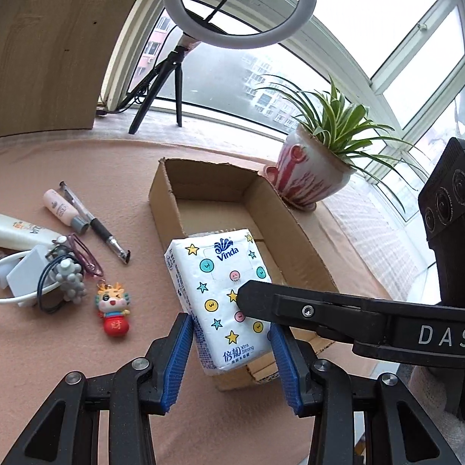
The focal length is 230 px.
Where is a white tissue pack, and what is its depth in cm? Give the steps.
Pixel: (208, 268)
Opposite edges: (205, 235), (250, 361)
Size in the image = sqrt((250 - 205)^2 + (361 - 235)^2) = 134 px
True size: about 7.2 cm
Distance from the camera = focal length * true size / size in the image = 230 * 7.2 / 134 = 12.4 cm
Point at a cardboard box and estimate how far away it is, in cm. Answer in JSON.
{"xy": [193, 197], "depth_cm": 32.1}
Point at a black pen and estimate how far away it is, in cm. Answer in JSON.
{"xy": [98, 227], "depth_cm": 22.1}
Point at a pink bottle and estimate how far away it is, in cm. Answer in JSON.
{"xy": [65, 212], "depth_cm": 19.9}
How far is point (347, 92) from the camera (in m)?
0.643
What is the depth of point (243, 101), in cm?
59.6
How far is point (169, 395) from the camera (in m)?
0.068
